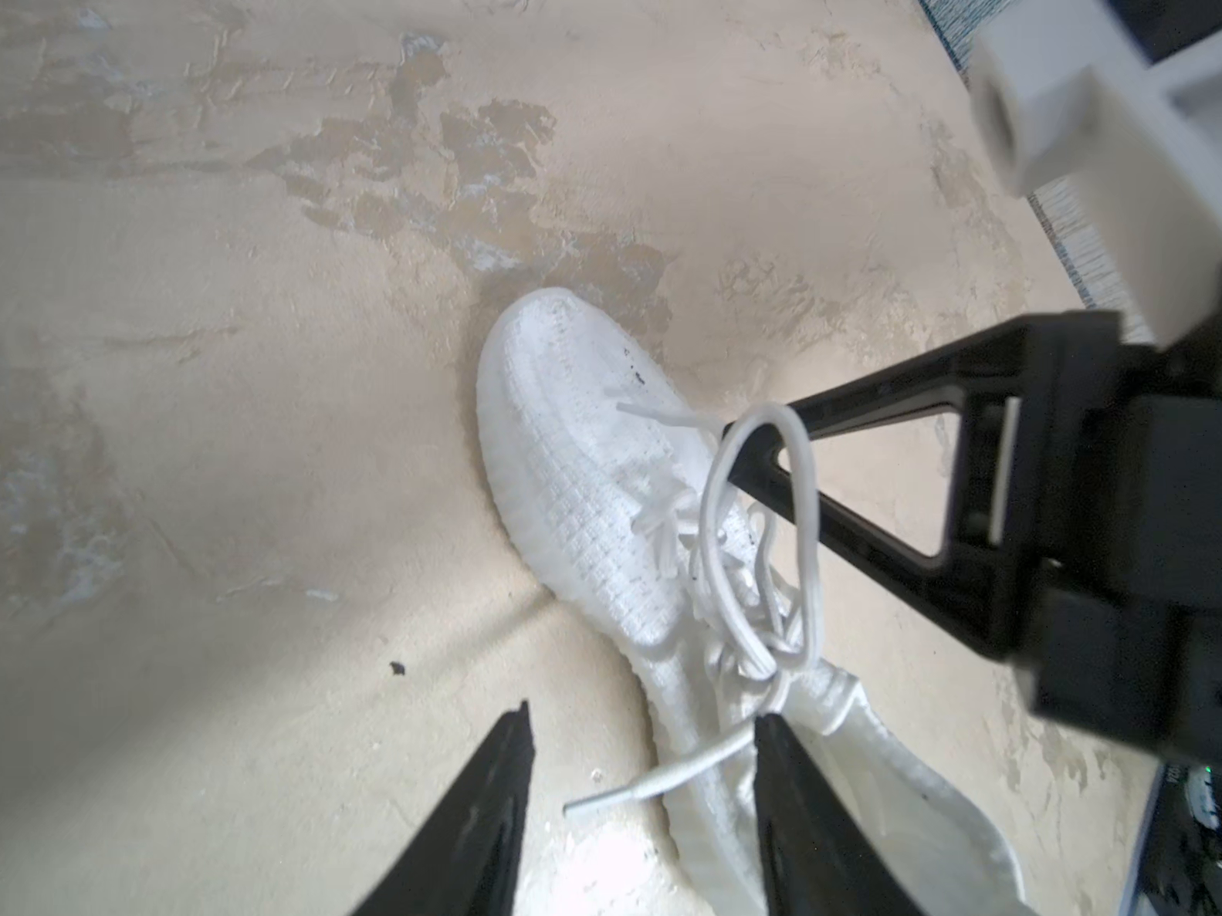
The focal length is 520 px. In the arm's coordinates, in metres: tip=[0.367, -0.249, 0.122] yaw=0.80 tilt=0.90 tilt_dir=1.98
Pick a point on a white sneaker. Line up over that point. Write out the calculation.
White sneaker: pixel (607, 474)
Where the gripper would land: (508, 700)
Gap right in the picture ≈ 0.020 m
Gap up in the picture ≈ 0.070 m
Picture right, in the arm's axes = (cos(yaw), sin(yaw)) = (cos(0.80), sin(0.80)) = (0.697, 0.717)
Picture up, in the arm's axes = (-sin(yaw), cos(yaw)) = (-0.717, 0.697)
Move = gap right × picture right + gap up × picture up = 0.020 × (0.697, 0.717) + 0.070 × (-0.717, 0.697) = (-0.036, 0.063) m
New position = tip + move = (0.367, -0.249) + (-0.036, 0.063) = (0.331, -0.186) m
Distance to move = √((-0.036)² + 0.063²) = 0.073 m
Lined up before moving (within 0.02 m)? 0.073 ≥ 0.02, so no
